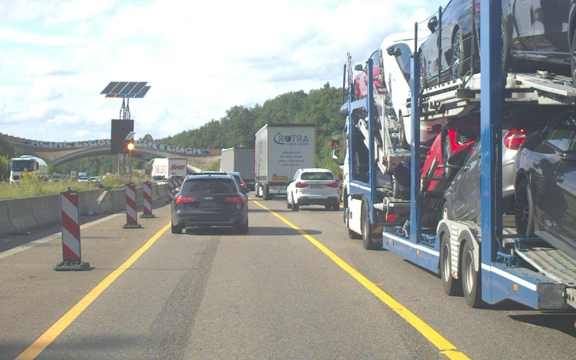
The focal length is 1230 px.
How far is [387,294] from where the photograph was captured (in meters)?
15.1

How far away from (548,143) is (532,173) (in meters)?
0.37

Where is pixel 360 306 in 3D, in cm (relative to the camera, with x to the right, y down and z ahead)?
(80, 139, 1364)

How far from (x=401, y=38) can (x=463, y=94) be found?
28.6 feet

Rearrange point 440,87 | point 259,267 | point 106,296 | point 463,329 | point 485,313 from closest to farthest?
point 463,329, point 485,313, point 106,296, point 440,87, point 259,267

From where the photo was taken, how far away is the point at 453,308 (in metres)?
13.5

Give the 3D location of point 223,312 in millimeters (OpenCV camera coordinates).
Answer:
(-683, 1406, 13136)

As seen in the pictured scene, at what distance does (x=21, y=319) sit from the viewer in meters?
12.6

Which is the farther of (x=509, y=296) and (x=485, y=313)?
(x=485, y=313)

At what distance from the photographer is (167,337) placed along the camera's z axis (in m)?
11.2

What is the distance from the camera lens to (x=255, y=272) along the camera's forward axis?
1827 centimetres

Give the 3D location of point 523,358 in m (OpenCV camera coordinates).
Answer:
(1.91, 1.43, 10.02)

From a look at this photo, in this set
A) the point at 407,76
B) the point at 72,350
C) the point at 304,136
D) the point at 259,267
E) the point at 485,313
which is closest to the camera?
the point at 72,350

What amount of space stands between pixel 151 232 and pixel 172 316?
1716cm

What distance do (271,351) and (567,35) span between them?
4336 millimetres

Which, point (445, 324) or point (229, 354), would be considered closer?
point (229, 354)

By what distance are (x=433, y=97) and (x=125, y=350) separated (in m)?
7.87

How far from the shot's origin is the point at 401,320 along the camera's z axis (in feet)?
41.2

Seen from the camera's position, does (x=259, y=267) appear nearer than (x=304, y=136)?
Yes

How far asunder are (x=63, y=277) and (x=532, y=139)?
295 inches

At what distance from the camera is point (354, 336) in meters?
11.3

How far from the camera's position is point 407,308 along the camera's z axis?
538 inches

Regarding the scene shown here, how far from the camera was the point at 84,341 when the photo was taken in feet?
35.6
